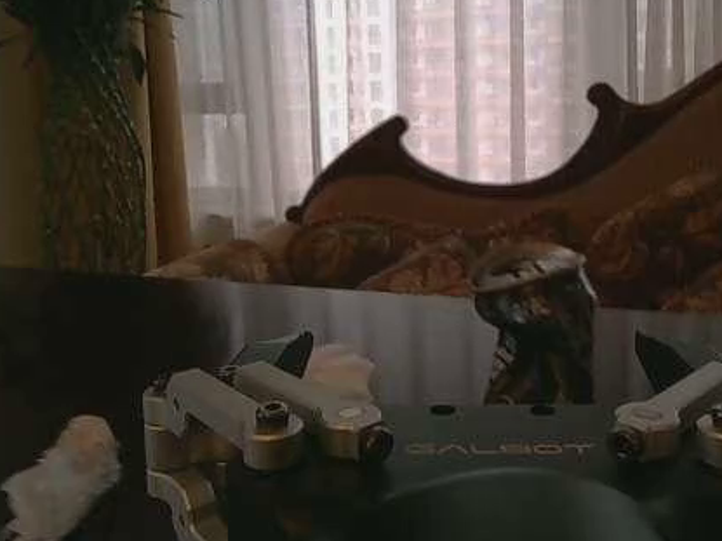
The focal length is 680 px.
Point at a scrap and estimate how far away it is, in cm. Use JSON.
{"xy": [60, 477], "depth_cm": 28.9}
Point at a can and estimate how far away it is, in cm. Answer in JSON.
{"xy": [536, 291], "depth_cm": 29.5}
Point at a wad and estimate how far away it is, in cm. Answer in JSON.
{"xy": [341, 369], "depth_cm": 35.5}
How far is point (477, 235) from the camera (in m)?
1.609
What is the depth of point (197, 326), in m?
0.519
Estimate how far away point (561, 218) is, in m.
1.581
